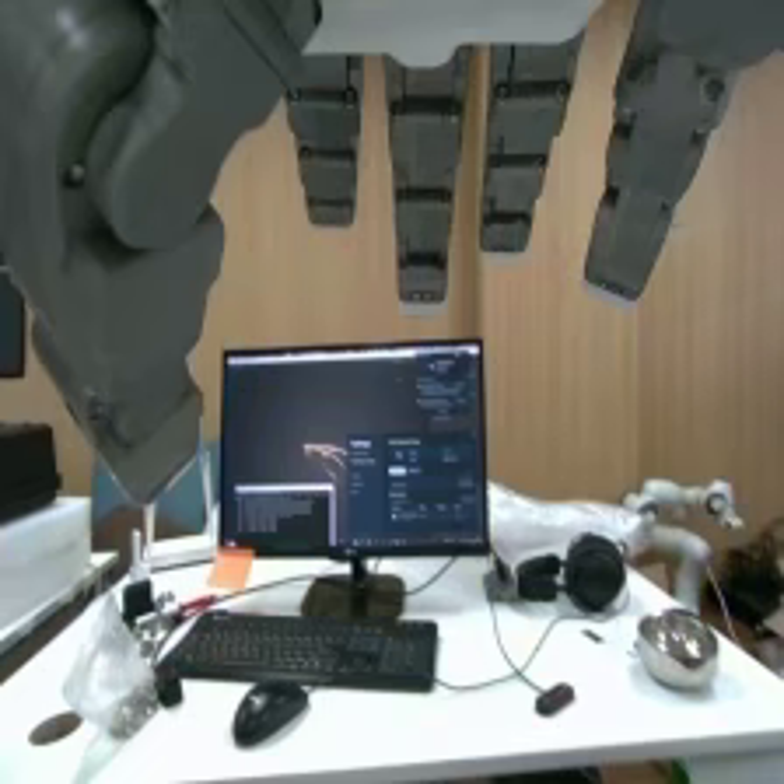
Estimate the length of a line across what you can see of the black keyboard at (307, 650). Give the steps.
Real size: about 44.9 cm
Opposite edges: (177, 644), (436, 657)
Size in pixels = sqrt((436 - 177)^2 + (657 - 644)^2) = 259 px
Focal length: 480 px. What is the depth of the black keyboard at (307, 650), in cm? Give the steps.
Depth = focal length * real size / size in pixels = 480 * 44.9 / 259 = 83.2 cm
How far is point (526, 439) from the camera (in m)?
2.588
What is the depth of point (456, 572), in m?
1.116
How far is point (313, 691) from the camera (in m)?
0.725
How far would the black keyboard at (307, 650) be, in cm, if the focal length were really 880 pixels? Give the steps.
Depth = focal length * real size / size in pixels = 880 * 44.9 / 259 = 152.6 cm
